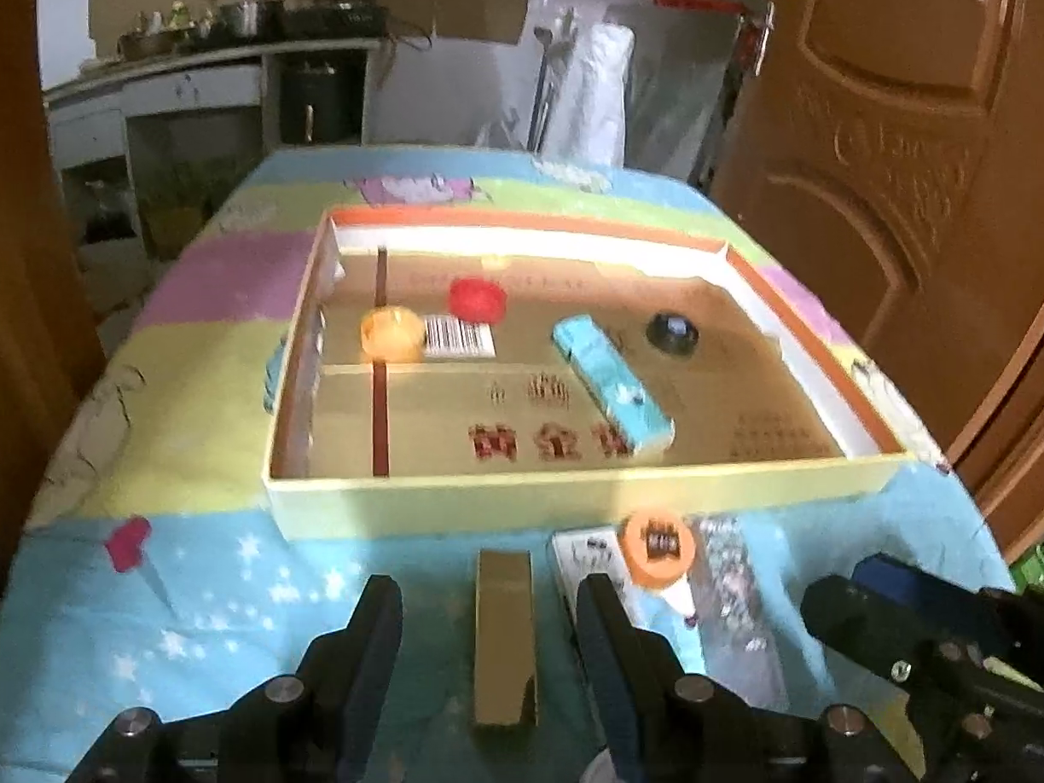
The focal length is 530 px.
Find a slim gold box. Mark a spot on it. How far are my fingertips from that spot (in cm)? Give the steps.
Where the fingertips would meet: pixel (492, 589), depth ≈ 13.1 cm
Slim gold box: pixel (504, 642), depth ≈ 14.9 cm
Ahead = object depth - fingertip depth = 14.9 - 13.1 = 1.8 cm
Right of the fingertips ≈ 0.4 cm
Down from the fingertips ≈ 2.1 cm
Total distance = √(ahead² + right² + down²) = √(1.8² + 0.4² + 2.1²) = 2.8 cm
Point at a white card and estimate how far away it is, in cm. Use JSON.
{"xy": [584, 551], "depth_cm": 18.0}
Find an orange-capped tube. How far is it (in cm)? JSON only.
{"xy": [658, 548], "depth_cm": 18.2}
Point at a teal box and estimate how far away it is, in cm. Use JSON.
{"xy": [611, 383], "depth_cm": 23.7}
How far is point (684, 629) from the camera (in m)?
0.17
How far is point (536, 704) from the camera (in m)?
0.15
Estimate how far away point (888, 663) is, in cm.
9.1
